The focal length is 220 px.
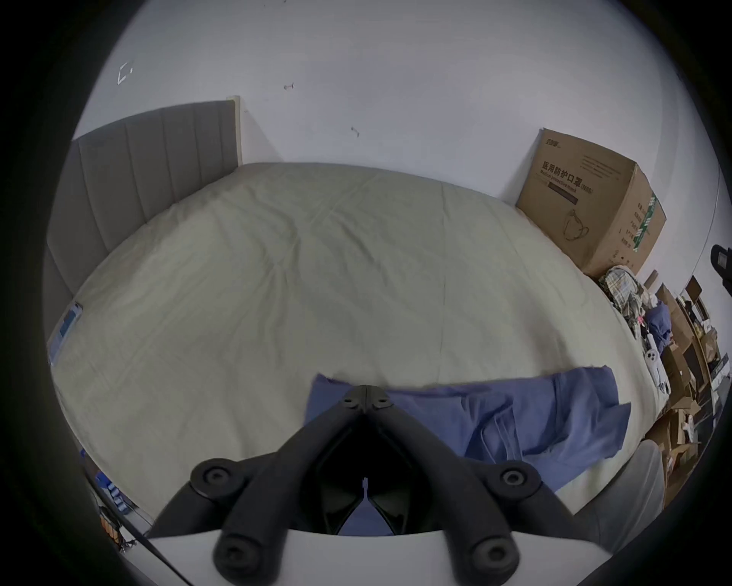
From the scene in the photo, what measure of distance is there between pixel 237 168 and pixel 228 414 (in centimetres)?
110.9

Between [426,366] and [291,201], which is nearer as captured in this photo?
[426,366]

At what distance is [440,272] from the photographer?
0.357 m

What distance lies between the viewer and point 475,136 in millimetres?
764

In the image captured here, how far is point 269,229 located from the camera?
388 mm

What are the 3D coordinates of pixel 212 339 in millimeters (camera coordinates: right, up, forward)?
(-180, -54, 208)

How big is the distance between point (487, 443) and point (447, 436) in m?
0.051

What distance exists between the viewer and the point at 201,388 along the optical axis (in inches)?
6.52

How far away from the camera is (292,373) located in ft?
0.658

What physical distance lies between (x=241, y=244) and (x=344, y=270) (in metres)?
0.199

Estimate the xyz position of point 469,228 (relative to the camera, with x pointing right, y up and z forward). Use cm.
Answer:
(28.2, 17.9, 53.0)

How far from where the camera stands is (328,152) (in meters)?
0.877

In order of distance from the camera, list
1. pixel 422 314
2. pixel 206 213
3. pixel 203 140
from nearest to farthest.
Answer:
1. pixel 422 314
2. pixel 206 213
3. pixel 203 140

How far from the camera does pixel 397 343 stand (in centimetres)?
24.6

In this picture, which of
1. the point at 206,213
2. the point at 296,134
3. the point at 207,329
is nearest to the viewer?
the point at 207,329

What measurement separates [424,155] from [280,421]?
110.1cm

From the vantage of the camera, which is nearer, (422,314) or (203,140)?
(422,314)

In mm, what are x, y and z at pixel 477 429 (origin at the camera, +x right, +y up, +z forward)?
(114, -139, 175)

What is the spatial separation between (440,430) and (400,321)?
5.50 inches

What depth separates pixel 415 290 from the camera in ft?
1.034

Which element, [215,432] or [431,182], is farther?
[431,182]

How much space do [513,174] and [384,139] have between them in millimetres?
703

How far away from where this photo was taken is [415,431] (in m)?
0.067
